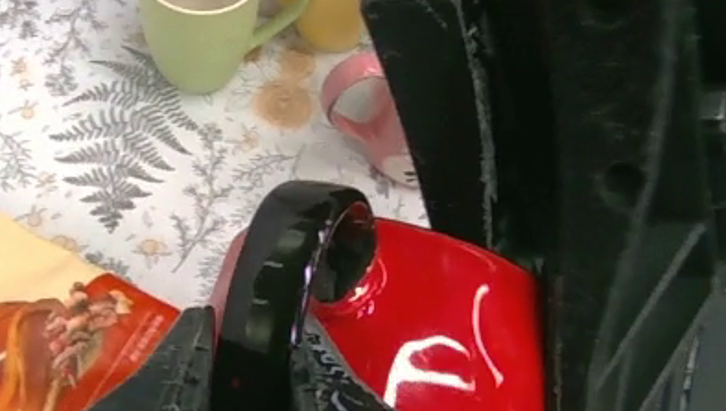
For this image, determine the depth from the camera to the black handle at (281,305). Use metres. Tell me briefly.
0.127 m or so.
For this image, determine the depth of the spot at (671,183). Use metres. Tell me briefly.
0.167 m or so.
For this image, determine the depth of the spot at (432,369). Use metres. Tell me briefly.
0.152 m or so.
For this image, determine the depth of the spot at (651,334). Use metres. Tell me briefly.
0.187 m or so.
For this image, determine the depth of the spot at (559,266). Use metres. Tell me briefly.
0.161 m or so.
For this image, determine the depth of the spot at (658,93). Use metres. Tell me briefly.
0.143 m or so.
